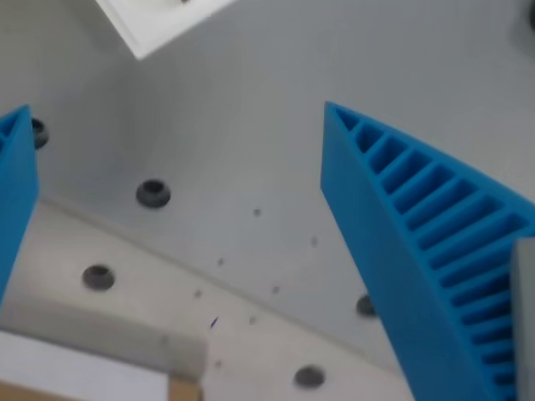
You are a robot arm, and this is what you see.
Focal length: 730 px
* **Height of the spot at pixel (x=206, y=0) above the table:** 4.9 cm.
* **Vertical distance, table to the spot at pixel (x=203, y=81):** 0.0 cm.
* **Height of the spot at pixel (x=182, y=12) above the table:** 4.9 cm.
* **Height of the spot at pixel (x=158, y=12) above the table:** 4.8 cm.
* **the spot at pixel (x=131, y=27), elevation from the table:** 4.8 cm.
